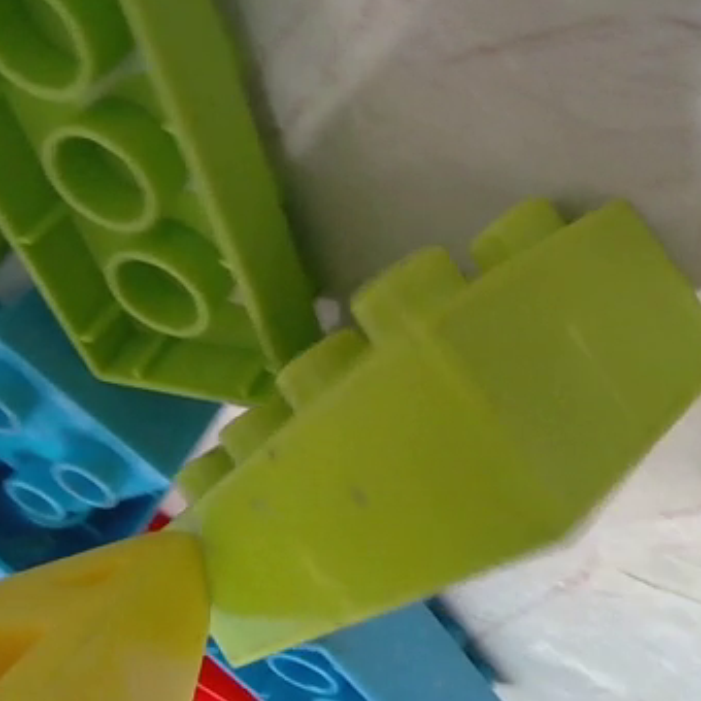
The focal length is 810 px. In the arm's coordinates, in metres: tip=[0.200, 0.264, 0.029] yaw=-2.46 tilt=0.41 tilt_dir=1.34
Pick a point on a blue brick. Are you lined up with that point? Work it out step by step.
Blue brick: at (386, 683)
Spot straight below the gripper: (519, 427)
Error right in the image ≈ -0.015 m
Error up in the image ≈ -0.049 m
Image right, in the arm's axes = (cos(yaw), sin(yaw)) = (cos(-2.46), sin(-2.46)) = (-0.777, -0.630)
Image up, in the arm's axes = (-sin(yaw), cos(yaw)) = (0.630, -0.777)
Move = error right × image right + error up × image up = -0.015 × (-0.777, -0.630) + (-0.049) × (0.630, -0.777) = (-0.019, 0.048) m
New position = tip + move = (0.200, 0.264) + (-0.019, 0.048) = (0.181, 0.312) m
Distance to move = √((-0.019)² + 0.048²) = 0.052 m
Lined up (within 0.02 m)? 0.052 ≥ 0.02, so no
